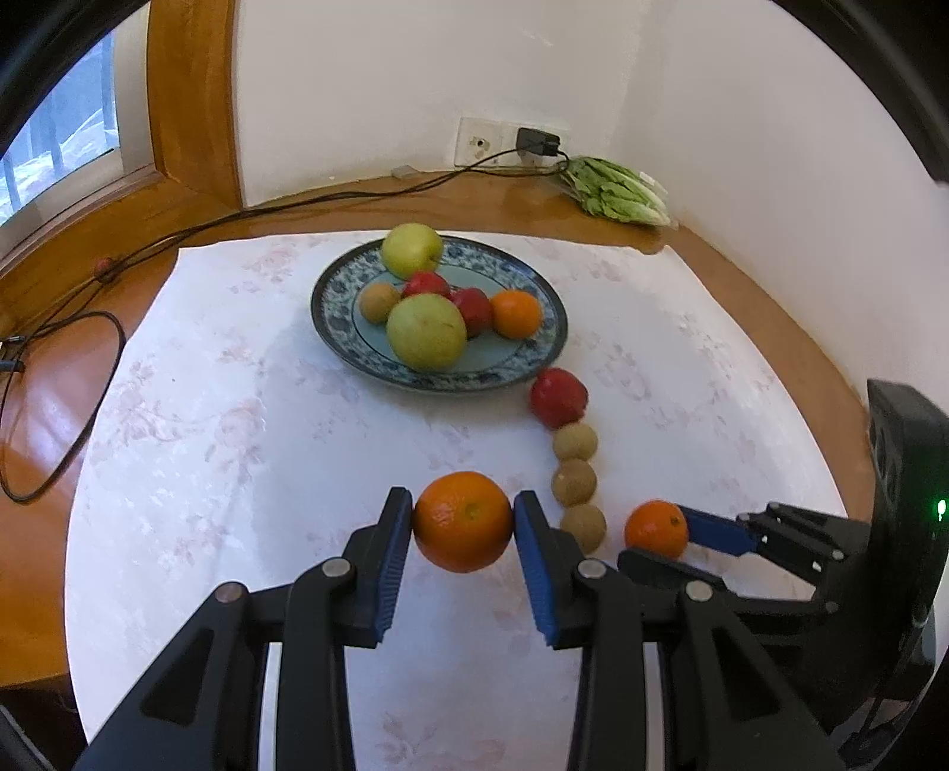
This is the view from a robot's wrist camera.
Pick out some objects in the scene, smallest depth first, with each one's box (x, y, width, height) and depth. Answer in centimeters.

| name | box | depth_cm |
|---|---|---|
| small brown round fruit | [559, 504, 48, 51] | 15.3 |
| small brown round fruit | [551, 458, 46, 48] | 16.6 |
| green pear | [386, 294, 81, 78] | 18.1 |
| small brown round fruit | [553, 422, 45, 38] | 18.1 |
| red fruit | [530, 368, 58, 62] | 19.1 |
| small brown round fruit | [358, 282, 42, 42] | 21.8 |
| red fruit | [450, 288, 43, 51] | 22.0 |
| red fruit | [402, 271, 49, 28] | 22.4 |
| blue patterned plate | [311, 236, 257, 157] | 22.6 |
| green pear | [380, 223, 63, 57] | 23.9 |
| green leafy vegetable | [561, 157, 113, 69] | 45.8 |
| black power adapter | [515, 127, 46, 30] | 46.9 |
| white wall socket | [454, 117, 112, 51] | 47.3 |

